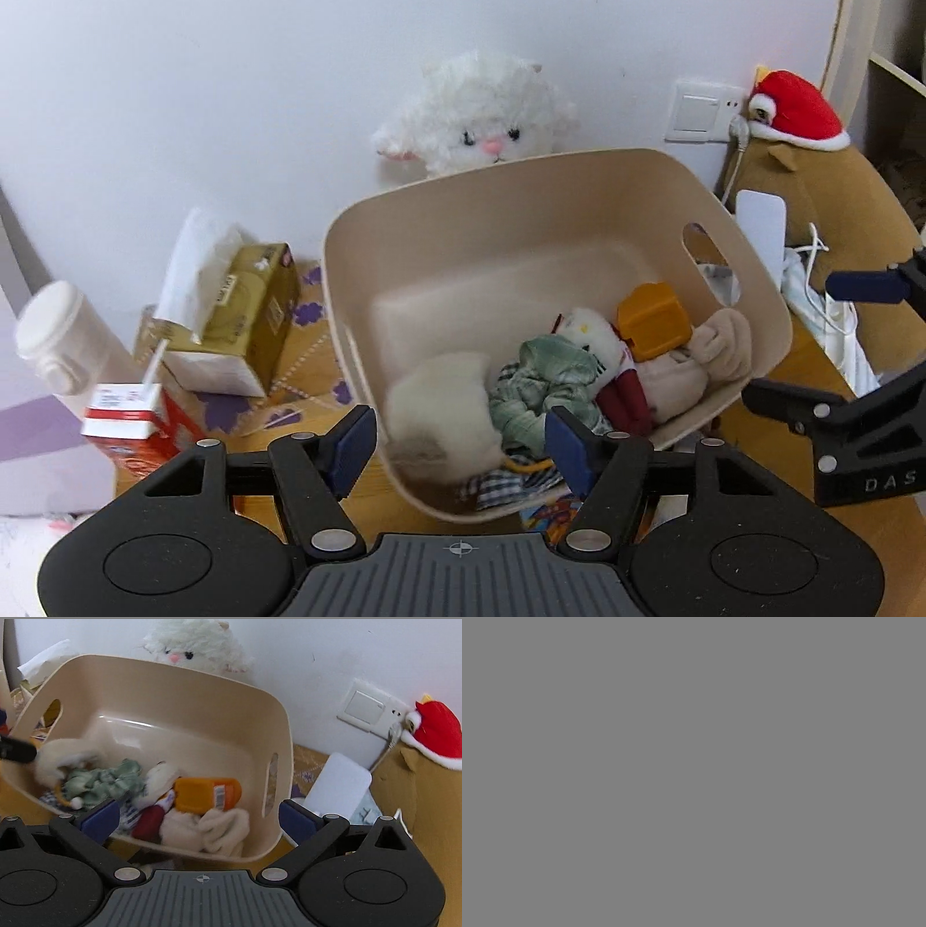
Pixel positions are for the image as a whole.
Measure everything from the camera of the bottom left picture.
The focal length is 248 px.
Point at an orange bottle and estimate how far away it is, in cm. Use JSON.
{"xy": [204, 793], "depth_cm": 24.9}
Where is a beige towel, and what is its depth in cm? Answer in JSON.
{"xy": [211, 826], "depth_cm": 21.8}
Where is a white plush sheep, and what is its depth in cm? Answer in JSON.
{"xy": [195, 643], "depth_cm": 30.0}
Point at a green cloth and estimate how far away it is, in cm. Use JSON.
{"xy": [104, 780], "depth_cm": 24.8}
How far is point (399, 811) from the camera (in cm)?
26.0
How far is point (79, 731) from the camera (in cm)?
33.9
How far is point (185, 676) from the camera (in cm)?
29.7
